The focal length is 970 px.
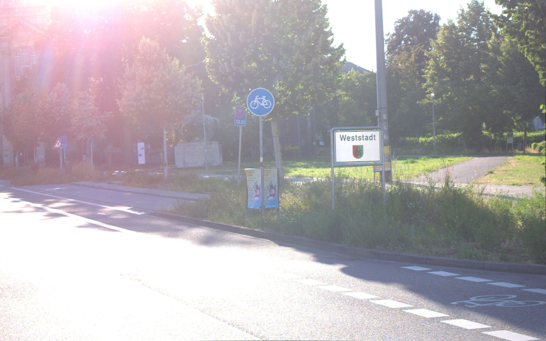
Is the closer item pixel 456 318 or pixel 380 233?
pixel 456 318

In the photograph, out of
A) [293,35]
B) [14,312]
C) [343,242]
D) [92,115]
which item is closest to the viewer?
[14,312]

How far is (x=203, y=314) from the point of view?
9.73m

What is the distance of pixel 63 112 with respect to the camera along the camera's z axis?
69.0 m

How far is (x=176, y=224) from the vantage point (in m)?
23.0

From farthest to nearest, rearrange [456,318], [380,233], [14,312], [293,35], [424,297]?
[293,35] → [380,233] → [424,297] → [14,312] → [456,318]

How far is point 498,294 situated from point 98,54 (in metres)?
65.0

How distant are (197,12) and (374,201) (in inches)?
2389

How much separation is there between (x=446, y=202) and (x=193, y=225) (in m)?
6.20

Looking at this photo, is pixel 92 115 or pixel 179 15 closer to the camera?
pixel 92 115

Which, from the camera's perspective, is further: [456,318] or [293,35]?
[293,35]

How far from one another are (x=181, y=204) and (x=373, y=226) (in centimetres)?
1622

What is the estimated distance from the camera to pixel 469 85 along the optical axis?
259 feet

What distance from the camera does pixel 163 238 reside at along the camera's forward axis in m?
19.5

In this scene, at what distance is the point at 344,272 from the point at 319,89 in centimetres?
1514

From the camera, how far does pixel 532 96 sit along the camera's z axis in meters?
67.1

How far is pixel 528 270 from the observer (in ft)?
41.5

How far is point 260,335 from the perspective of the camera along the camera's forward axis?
868 cm

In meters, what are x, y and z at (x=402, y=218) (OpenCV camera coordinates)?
(2.47, 0.96, 18.36)

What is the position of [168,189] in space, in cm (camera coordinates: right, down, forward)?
(-422, 92, 3997)

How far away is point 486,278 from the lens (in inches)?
492

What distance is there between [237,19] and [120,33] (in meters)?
47.0

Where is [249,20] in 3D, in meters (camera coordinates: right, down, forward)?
(-0.63, -4.29, 28.59)
